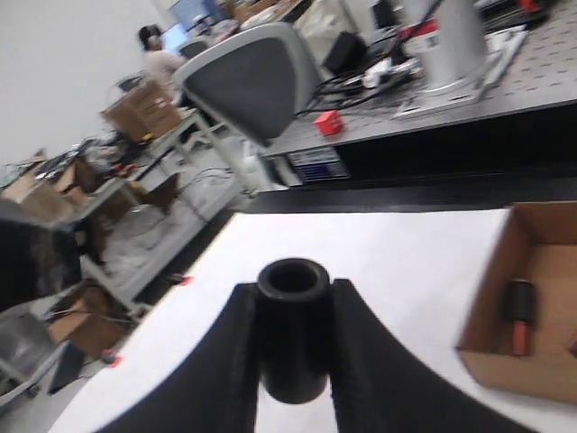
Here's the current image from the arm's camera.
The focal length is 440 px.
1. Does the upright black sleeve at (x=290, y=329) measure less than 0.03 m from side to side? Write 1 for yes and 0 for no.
1
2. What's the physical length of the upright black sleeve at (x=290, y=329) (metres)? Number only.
0.04
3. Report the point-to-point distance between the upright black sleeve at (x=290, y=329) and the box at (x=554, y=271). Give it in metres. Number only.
0.38
